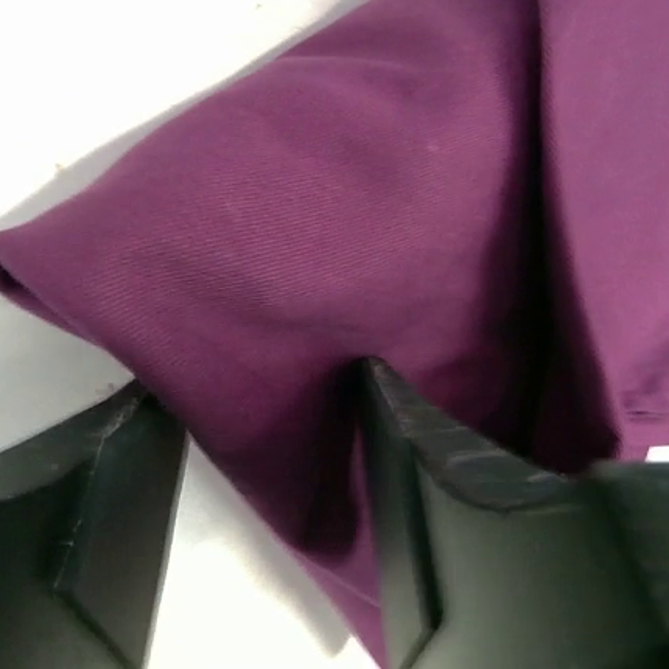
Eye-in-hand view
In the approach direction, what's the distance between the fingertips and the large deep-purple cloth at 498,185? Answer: 2.8 centimeters more.
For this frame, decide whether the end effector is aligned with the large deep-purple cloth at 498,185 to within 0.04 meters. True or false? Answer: False.
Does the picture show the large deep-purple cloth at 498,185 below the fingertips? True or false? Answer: False.
